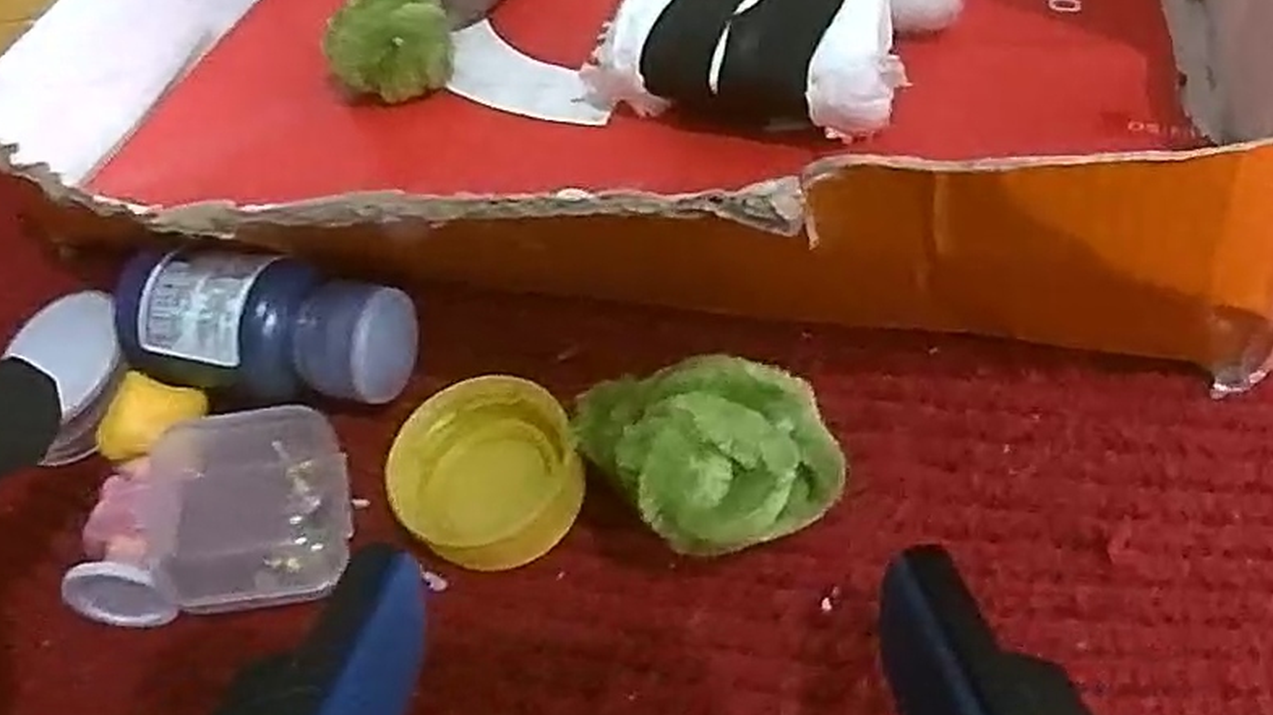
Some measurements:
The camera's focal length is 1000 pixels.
Query: Counting the black-banded white roll @ x=761, y=49 and the yellow cap @ x=485, y=470, how many lie further left in the image than the yellow cap @ x=485, y=470: none or one?
Result: none
Query: Which is safer from a crop that removes the bottom part of the photo, the black-banded white roll @ x=761, y=49 or the green fuzzy ball @ x=712, y=454?
Result: the black-banded white roll
Query: If the picture were flipped upside down, would the black-banded white roll @ x=761, y=49 be above the green fuzzy ball @ x=712, y=454?
Result: no
Query: If a strip of tape covers one side edge of the picture far enough to hide the black-banded white roll @ x=761, y=49 but not the yellow cap @ x=485, y=470, which edge is it on: left or right?
Result: right
